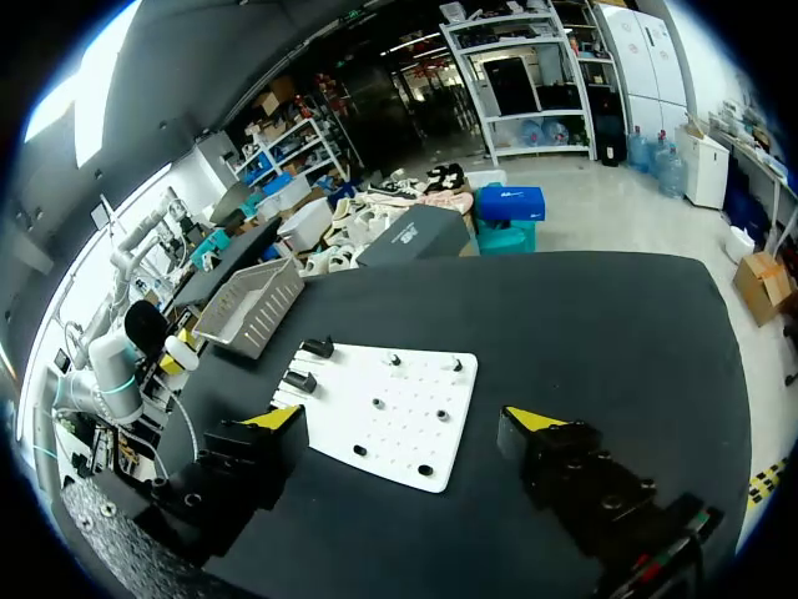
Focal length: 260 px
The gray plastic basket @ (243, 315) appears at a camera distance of 65.9 centimeters.
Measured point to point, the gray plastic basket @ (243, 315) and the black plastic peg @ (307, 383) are 47.8 centimeters apart.
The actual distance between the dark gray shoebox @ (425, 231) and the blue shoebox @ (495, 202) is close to 58.1 centimeters.
